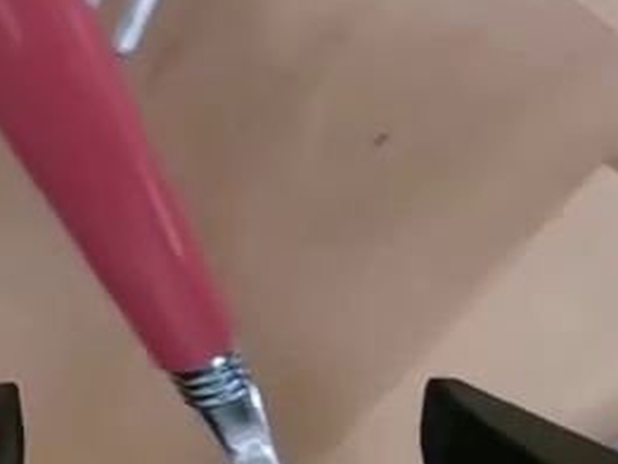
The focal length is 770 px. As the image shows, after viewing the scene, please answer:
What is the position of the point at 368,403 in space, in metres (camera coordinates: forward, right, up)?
(0.158, 0.011, -0.035)

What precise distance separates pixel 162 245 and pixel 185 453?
0.070 meters

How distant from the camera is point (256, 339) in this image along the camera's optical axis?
148mm

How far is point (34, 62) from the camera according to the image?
8.5cm

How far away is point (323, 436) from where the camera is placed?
15.9 cm

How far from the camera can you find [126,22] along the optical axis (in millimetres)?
121

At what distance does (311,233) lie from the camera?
0.141 m

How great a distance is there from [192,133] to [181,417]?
2.31 inches

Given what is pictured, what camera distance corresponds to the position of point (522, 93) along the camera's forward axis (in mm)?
137

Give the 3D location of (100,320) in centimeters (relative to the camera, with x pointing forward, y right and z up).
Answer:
(14.0, -3.9, -1.7)

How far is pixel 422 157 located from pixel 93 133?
0.213 ft

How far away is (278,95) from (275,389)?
5.8cm

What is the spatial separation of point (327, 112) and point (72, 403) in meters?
0.074

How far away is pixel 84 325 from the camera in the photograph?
0.140m

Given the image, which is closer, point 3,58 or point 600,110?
point 3,58

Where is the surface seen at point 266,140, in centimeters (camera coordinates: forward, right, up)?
(13.3, -0.8, 1.5)

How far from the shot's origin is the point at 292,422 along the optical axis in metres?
0.157

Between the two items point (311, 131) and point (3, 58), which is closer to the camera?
point (3, 58)

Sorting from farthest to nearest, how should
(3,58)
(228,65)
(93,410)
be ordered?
1. (93,410)
2. (228,65)
3. (3,58)

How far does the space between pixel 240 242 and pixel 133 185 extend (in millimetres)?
44

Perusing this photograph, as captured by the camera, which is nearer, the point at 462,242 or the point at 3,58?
the point at 3,58

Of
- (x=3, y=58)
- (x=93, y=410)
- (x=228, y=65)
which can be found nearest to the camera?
(x=3, y=58)

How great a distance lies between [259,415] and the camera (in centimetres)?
12.1
